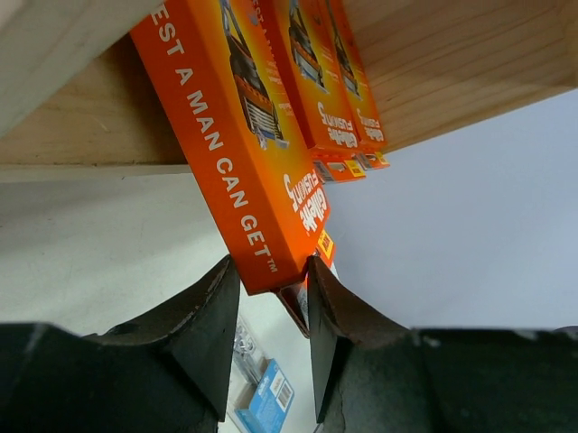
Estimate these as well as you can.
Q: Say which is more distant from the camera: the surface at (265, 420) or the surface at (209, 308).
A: The surface at (265, 420).
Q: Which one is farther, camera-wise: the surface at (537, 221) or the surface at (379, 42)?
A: The surface at (537, 221).
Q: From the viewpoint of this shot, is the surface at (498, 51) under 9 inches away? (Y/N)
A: N.
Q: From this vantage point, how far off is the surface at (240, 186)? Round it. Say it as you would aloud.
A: Five inches.
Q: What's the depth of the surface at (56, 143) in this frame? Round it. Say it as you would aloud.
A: Four inches.
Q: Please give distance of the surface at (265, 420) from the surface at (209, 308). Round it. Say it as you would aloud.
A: Sixteen inches.
